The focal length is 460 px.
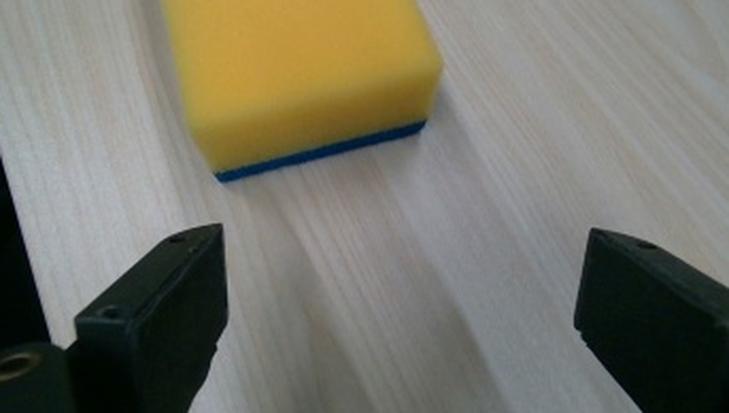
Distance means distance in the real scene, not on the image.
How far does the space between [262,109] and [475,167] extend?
7.2cm

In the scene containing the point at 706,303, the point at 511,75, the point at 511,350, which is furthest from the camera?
the point at 511,75

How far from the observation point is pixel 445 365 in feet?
0.427

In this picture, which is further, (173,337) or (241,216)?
(241,216)

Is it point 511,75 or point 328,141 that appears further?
point 511,75

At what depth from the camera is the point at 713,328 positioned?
0.205ft

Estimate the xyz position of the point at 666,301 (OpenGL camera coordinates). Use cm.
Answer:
(4.6, -1.4, -7.0)

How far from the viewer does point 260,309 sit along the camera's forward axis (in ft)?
0.435

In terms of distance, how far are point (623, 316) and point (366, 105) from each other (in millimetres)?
81

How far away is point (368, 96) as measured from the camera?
4.95 inches

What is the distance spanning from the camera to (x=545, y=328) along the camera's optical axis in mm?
135

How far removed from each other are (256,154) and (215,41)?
0.105 feet

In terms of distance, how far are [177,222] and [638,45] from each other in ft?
0.571

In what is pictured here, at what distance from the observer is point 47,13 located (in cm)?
16.3

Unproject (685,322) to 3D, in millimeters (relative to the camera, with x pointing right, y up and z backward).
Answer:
(46, -17, -67)

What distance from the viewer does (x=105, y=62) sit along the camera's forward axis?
15.8 centimetres

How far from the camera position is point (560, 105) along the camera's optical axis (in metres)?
0.162
